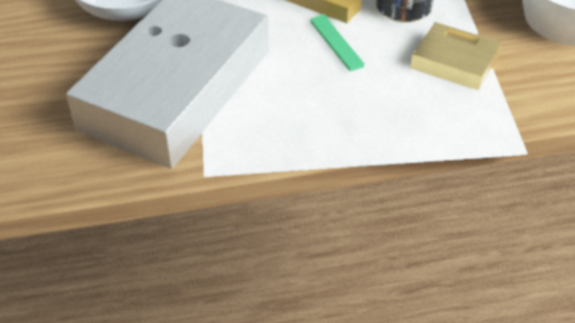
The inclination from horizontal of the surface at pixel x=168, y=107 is 0 degrees.
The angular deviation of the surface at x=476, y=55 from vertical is 90 degrees.
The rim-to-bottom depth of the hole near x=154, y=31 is 0.4 in.
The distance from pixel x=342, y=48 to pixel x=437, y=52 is 4.0 in.
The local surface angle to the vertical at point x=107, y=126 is 0 degrees.
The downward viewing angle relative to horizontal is 47 degrees.
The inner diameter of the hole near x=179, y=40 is 0.9 in.
